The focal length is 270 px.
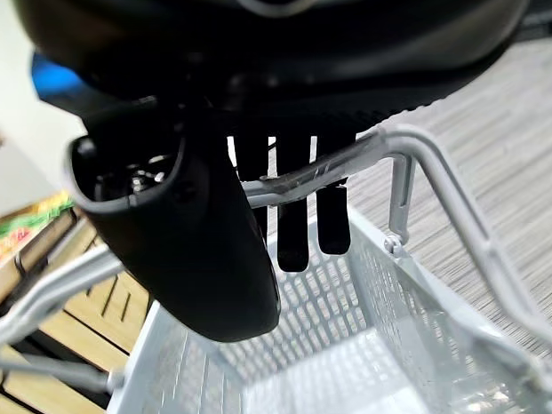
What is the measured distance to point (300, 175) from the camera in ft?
0.304

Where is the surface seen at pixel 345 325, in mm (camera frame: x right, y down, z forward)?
(95, 164, 363)

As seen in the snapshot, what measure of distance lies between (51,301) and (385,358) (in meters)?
0.364

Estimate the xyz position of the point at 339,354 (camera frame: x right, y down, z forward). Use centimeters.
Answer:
(8.5, 19.9, 35.5)

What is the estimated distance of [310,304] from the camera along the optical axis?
1.194ft

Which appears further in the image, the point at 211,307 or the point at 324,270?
the point at 324,270

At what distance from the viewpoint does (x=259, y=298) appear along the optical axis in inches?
3.01

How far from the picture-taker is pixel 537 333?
10.8 centimetres

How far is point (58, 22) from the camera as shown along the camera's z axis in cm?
4.1

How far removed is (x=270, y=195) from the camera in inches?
3.75

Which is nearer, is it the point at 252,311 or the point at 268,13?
the point at 268,13

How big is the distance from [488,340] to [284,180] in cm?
16.0

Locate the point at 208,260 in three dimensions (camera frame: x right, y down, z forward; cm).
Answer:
(-1.6, 1.3, 6.3)

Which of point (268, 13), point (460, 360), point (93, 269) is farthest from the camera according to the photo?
point (460, 360)

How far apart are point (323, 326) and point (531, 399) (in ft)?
0.800

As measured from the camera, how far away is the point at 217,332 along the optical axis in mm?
78

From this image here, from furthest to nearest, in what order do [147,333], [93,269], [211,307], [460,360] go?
[147,333] → [460,360] → [93,269] → [211,307]

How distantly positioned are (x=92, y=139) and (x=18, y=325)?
0.500ft

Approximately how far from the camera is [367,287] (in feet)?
1.061

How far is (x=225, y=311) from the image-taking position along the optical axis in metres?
0.073

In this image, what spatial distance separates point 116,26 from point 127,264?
45 millimetres

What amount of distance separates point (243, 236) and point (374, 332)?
0.359 meters

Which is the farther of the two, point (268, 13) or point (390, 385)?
point (390, 385)
